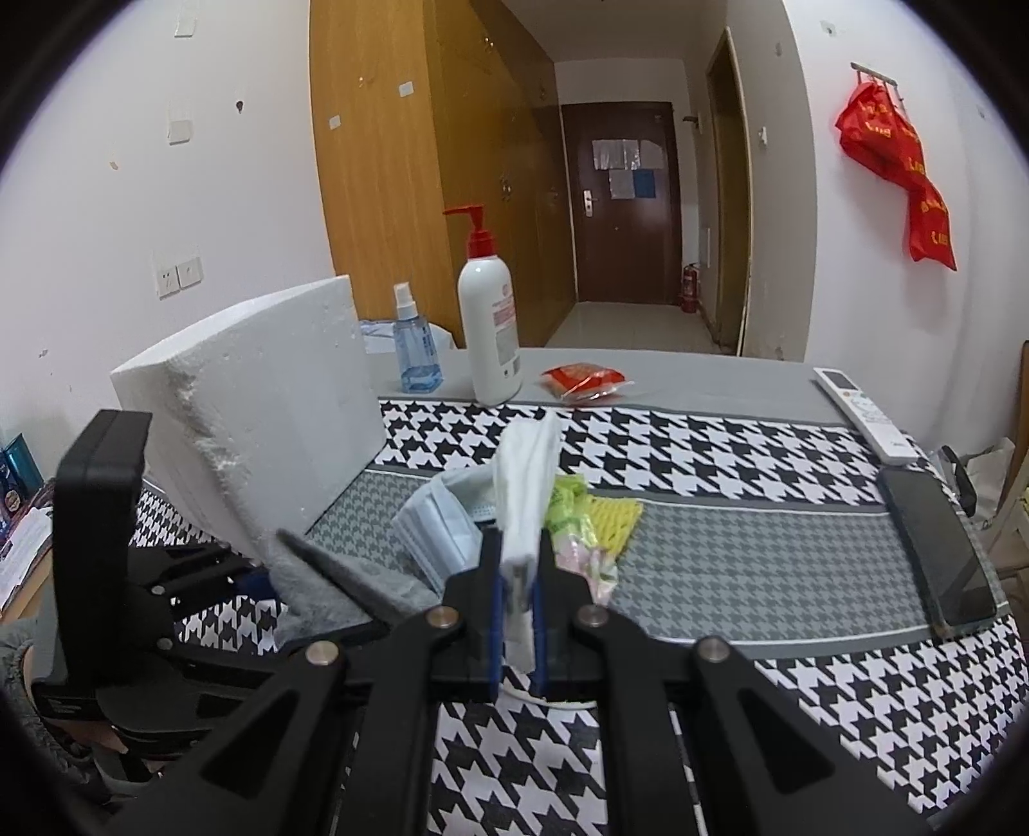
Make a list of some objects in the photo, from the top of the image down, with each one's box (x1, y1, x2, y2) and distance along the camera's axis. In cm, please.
white pump bottle: [444, 205, 522, 406]; 34.8 cm
white styrofoam box: [111, 277, 385, 558]; 21.9 cm
blue spray bottle: [394, 282, 442, 394]; 44.7 cm
red snack package: [543, 363, 629, 403]; 37.9 cm
blue face mask: [392, 465, 496, 594]; 19.5 cm
green plastic package: [544, 475, 598, 549]; 18.5 cm
yellow sponge: [588, 495, 643, 558]; 22.4 cm
gray cloth: [268, 531, 439, 646]; 15.7 cm

